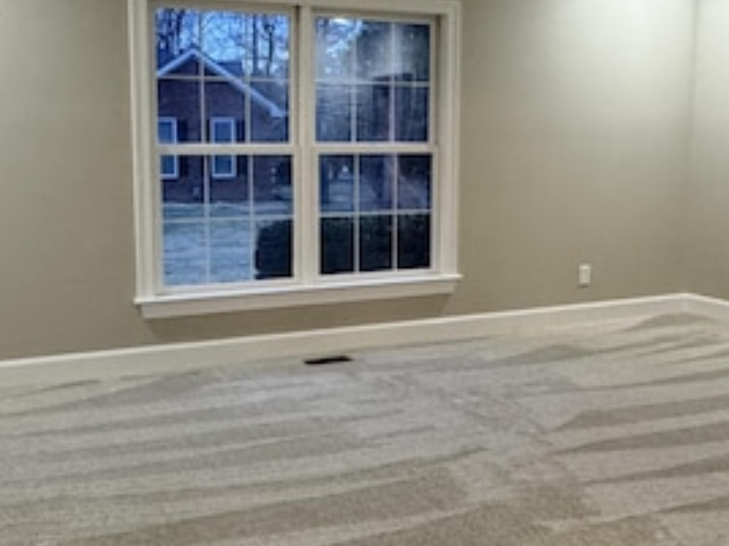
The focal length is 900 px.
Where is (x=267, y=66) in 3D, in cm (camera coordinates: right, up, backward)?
(-52, 111, -481)

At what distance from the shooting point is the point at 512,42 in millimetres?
5327

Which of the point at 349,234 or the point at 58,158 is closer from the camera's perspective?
the point at 58,158

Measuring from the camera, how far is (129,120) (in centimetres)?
444

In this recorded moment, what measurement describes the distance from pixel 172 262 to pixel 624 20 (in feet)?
10.5

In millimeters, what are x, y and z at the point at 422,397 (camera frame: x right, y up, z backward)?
(268, -570, -4164)

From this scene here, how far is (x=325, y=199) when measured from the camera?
507cm

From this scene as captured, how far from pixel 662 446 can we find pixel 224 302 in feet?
7.63

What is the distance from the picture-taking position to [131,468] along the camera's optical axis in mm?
3334

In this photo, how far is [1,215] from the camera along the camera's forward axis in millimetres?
4250

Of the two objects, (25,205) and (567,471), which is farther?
(25,205)

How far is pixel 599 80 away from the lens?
5.63 metres

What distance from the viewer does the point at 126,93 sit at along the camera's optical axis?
14.5 ft

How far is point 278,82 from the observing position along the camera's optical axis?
15.9ft

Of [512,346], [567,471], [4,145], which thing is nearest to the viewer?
[567,471]

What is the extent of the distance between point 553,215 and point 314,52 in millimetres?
1832

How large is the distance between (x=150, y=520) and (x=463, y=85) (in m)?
3.25

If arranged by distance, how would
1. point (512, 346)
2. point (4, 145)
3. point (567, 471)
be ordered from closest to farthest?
point (567, 471), point (4, 145), point (512, 346)

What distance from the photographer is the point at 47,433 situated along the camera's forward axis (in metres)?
3.70

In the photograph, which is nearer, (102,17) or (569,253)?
(102,17)

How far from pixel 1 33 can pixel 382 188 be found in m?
2.17

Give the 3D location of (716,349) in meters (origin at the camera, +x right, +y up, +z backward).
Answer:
(1.98, -0.42, -5.08)

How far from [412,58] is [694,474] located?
292cm
